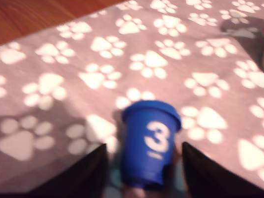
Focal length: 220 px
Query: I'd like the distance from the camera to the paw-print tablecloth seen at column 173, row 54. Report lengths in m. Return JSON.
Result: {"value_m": 0.205}
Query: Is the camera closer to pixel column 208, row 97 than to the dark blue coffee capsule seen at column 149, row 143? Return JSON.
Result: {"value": false}
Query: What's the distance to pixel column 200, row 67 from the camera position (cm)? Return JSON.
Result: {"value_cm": 19.5}
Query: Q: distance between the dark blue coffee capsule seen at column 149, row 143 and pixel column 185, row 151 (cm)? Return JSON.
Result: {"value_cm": 2.0}
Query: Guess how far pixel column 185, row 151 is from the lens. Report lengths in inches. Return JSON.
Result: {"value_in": 4.6}
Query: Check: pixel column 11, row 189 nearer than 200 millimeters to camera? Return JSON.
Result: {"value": true}
